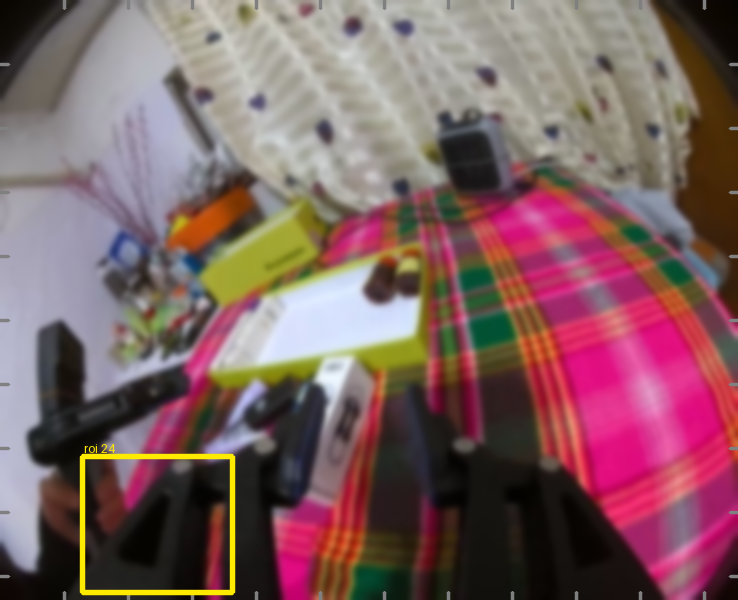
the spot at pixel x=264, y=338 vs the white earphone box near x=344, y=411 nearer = white earphone box near x=344, y=411
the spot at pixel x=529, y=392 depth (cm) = 16.7
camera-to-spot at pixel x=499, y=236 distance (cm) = 31.6
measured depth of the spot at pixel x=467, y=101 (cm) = 51.8
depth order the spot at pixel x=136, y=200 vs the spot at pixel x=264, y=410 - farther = spot at pixel x=136, y=200
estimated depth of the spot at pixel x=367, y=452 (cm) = 19.4
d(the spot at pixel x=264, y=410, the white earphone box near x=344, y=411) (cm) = 10.0
